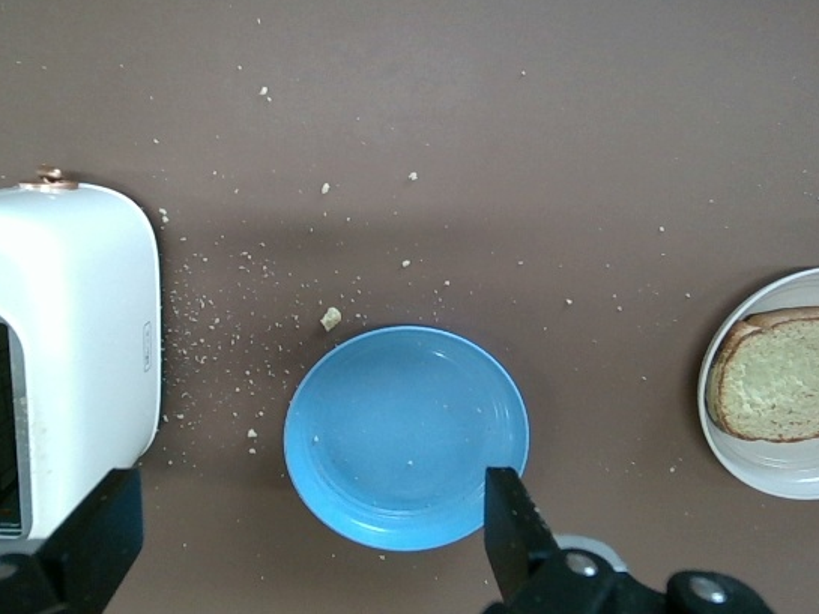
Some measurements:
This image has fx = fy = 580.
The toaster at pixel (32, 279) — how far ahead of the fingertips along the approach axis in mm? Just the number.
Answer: 145
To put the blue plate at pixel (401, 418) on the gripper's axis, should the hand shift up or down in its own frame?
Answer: down
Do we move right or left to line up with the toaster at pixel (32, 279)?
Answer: left
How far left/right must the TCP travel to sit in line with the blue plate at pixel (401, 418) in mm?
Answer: right by 51
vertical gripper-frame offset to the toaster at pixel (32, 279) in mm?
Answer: up by 39
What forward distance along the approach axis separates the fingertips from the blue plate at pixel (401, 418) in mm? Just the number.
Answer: 315
